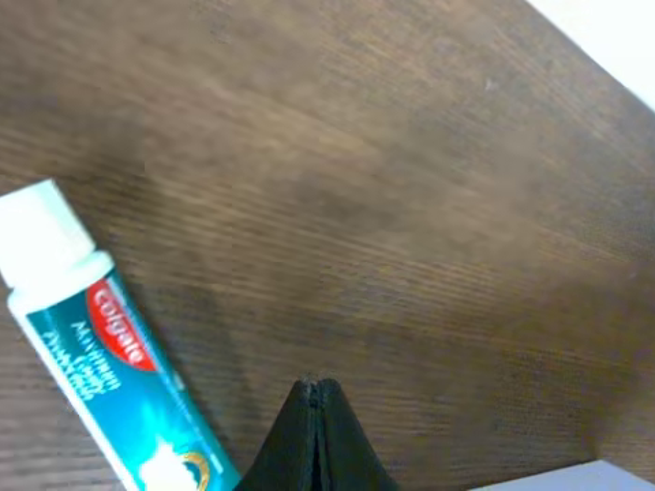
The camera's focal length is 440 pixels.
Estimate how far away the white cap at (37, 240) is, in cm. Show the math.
Physical span ≈ 1.9 cm
Opposite edges: (12, 192), (55, 273)
Span in pixels = √((55 − 12)² + (273 − 192)²) = 92 px
Distance from the camera = focal length × physical span ÷ span in pixels = 440 × 1.9 ÷ 92 = 9.1 cm
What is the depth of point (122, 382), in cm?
9.8
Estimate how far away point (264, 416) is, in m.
0.14
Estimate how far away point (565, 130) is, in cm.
21.1
